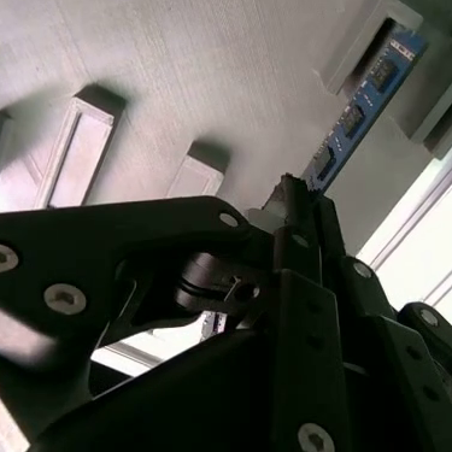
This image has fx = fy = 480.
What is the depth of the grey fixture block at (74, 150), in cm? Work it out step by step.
Real span ≈ 1.8 cm
Edges: (55, 143), (101, 160)
Span in pixels = √((101 - 55)² + (160 - 143)²) = 49 px
Distance = focal length × real span / span in pixels = 480 × 1.8 / 49 = 17.6 cm
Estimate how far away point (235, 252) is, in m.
0.114
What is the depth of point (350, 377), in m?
0.093
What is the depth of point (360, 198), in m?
0.207
